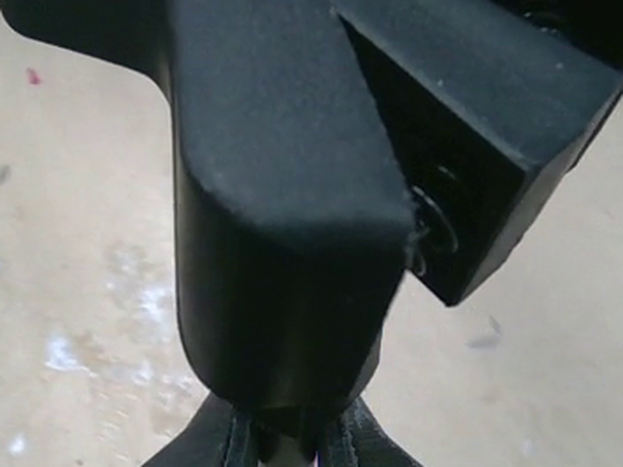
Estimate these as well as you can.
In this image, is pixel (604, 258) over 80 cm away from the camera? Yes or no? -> no
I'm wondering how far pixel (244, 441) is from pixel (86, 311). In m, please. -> roughly 0.293 m
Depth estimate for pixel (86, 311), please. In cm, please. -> roughly 37.7 cm
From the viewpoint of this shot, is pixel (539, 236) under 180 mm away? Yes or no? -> no
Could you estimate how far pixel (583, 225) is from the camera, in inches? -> roughly 15.8 in
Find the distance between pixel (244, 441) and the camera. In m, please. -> roughly 0.103 m
